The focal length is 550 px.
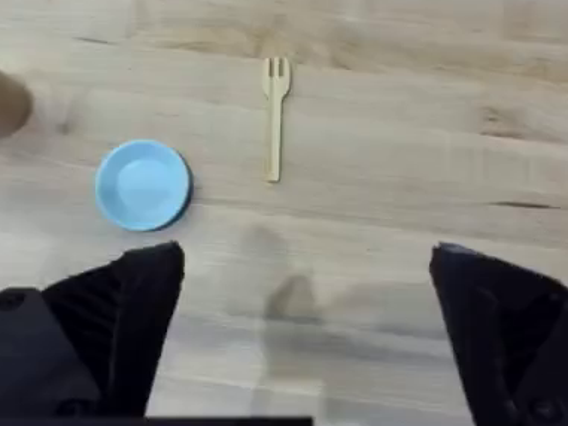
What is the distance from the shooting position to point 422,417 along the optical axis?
1.424 ft

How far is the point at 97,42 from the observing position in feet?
1.630

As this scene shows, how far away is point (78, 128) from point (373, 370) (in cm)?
32.7

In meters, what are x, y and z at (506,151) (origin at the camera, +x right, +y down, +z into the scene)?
(0.192, -0.053, 0.464)

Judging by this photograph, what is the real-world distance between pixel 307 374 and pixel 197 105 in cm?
25.0

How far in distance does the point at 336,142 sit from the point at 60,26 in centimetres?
27.1

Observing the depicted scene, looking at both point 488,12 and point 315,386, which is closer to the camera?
point 315,386

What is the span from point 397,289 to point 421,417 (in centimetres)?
10.4

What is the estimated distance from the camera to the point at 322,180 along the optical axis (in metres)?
0.467

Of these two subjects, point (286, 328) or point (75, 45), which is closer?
point (286, 328)

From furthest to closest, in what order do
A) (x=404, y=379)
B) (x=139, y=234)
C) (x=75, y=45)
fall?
1. (x=75, y=45)
2. (x=139, y=234)
3. (x=404, y=379)

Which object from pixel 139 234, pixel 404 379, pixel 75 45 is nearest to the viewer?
pixel 404 379

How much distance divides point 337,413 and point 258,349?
82mm

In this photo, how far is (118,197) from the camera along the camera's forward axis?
0.467m

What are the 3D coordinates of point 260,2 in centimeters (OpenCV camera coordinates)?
(-2.1, -19.1, 49.6)

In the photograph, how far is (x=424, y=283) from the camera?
0.450 m

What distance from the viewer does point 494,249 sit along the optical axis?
45.1 centimetres

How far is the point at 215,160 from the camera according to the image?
475 millimetres

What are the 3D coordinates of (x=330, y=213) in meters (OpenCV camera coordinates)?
(0.040, 0.001, 0.463)

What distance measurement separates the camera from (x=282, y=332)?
450 mm

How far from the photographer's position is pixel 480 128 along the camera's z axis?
46.8 centimetres

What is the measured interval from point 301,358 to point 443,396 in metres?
0.119
